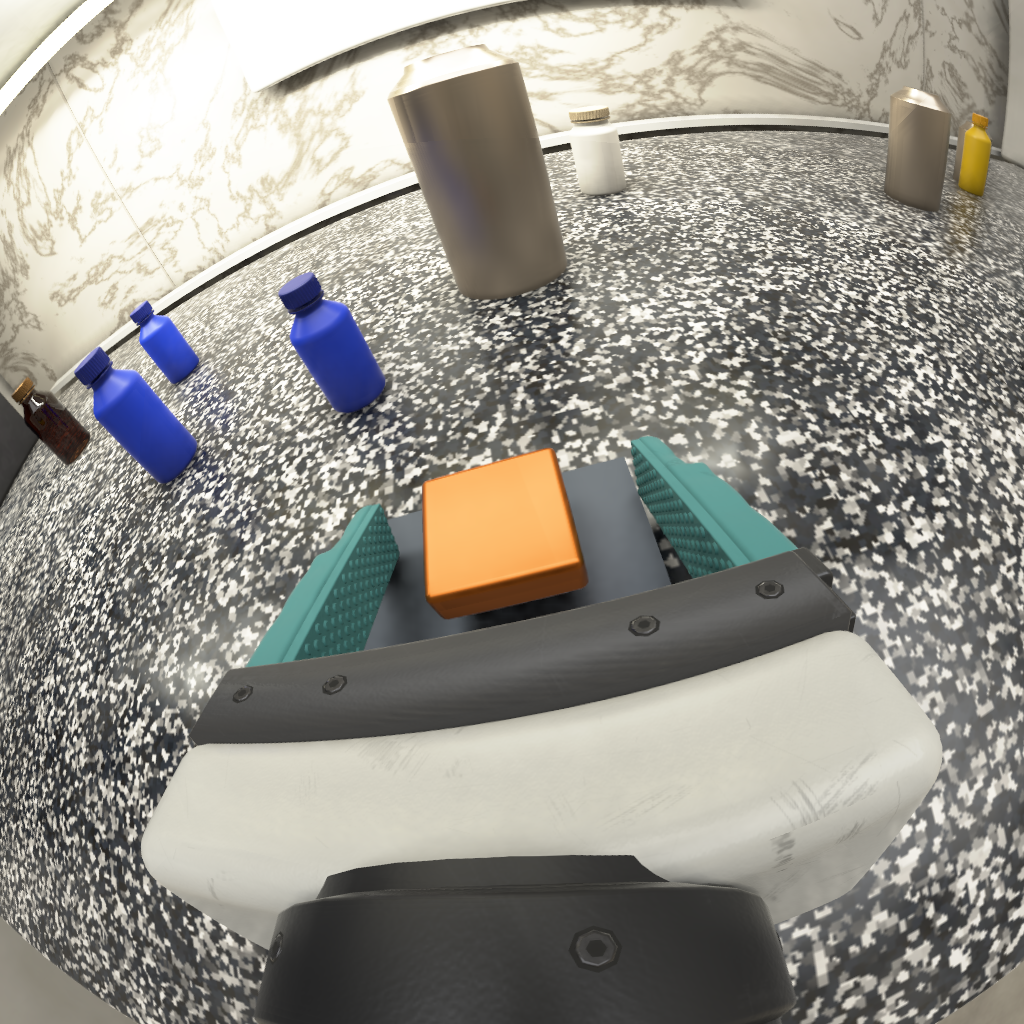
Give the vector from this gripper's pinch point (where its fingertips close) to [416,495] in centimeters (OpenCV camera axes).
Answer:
(-4.6, -0.3, 4.6)

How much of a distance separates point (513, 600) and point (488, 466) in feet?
0.165

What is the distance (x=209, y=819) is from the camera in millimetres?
47

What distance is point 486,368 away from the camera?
0.279 meters

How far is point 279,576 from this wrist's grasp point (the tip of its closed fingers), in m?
0.131

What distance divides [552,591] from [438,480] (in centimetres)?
6.0

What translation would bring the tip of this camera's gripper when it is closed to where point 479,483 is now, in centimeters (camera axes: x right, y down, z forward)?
(-1.1, -0.5, -1.7)

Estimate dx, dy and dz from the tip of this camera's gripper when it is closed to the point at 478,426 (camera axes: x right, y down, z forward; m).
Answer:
(-0.017, -0.040, 0.064)

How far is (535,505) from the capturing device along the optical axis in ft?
0.514

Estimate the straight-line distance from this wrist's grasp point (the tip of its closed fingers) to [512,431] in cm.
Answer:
6.6

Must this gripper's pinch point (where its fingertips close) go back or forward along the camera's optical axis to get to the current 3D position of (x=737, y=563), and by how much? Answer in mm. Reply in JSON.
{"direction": "back", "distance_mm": 94}

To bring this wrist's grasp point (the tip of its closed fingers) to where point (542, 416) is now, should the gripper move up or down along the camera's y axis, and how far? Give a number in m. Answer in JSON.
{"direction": "up", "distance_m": 0.044}

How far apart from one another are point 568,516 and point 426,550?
4.8 centimetres

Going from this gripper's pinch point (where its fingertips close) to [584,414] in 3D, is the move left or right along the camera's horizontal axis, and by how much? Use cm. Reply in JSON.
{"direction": "right", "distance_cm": 3.8}

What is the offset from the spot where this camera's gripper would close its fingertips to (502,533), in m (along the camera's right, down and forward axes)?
(-0.002, 0.012, -0.032)

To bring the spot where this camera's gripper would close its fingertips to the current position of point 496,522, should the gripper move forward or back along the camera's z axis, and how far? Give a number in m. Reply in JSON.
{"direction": "back", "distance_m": 0.029}

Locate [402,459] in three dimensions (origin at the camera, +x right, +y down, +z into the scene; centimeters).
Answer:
(-5.9, -2.8, 25.0)

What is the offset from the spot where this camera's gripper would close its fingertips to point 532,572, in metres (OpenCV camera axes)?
(0.007, 0.023, -0.043)

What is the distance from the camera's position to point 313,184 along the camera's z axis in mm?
681

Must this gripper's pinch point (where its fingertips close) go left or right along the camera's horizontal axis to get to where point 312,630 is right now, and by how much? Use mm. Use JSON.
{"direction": "left", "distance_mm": 50}
